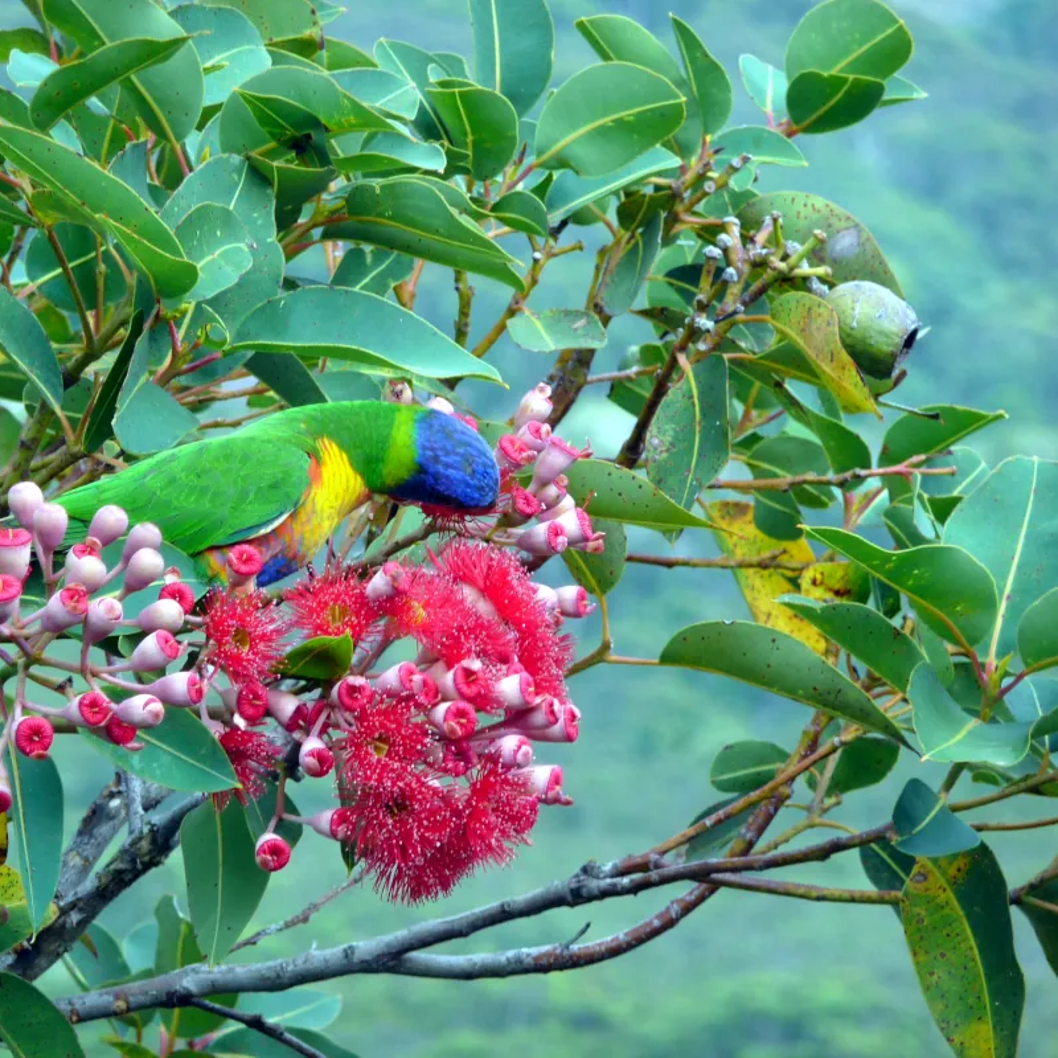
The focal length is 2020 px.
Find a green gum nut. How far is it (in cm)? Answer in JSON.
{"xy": [873, 325], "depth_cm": 74.2}
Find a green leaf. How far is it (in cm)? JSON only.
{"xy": [355, 335], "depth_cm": 69.2}
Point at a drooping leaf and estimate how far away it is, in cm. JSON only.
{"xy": [776, 669], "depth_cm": 69.6}
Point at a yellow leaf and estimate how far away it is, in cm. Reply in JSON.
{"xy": [765, 578], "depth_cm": 87.5}
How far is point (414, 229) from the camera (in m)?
0.719
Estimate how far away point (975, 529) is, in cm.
72.8
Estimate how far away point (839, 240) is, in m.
0.810
